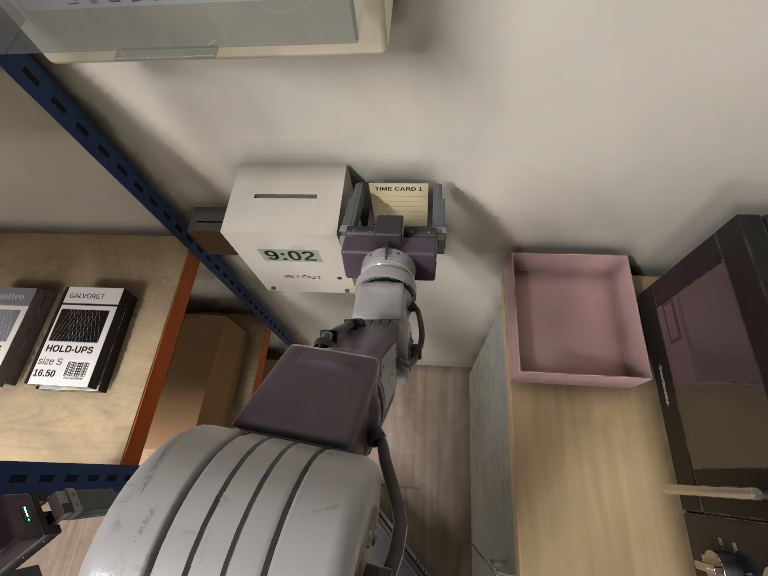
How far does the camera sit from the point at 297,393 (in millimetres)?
194

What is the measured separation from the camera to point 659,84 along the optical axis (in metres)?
0.428

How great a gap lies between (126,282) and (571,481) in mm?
843

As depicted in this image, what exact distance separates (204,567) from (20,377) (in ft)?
2.630

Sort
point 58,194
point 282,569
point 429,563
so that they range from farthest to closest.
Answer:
1. point 429,563
2. point 58,194
3. point 282,569

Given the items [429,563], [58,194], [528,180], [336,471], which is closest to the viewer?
[336,471]

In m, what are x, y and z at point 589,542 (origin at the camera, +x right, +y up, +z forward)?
(0.304, -0.376, 0.591)

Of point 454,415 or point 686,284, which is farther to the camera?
point 454,415

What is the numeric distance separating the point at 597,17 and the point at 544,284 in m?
0.477

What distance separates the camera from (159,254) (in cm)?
76.6

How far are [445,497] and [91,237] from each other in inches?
50.84

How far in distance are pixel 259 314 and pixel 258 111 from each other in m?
0.682

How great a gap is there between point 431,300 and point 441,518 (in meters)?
0.840

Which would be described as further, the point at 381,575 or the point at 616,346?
the point at 616,346

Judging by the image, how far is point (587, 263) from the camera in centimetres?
73.7

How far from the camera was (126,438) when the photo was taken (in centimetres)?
62.4

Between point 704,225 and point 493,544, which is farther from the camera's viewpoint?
point 493,544

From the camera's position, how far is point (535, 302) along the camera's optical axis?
753 millimetres

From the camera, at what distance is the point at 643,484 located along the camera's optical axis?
2.023 ft

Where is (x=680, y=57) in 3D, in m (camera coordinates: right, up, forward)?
(0.296, 0.230, 0.400)

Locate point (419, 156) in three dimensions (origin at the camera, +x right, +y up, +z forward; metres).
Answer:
(0.049, 0.181, 0.551)

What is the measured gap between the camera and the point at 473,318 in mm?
1090

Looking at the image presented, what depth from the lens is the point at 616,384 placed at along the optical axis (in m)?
0.659
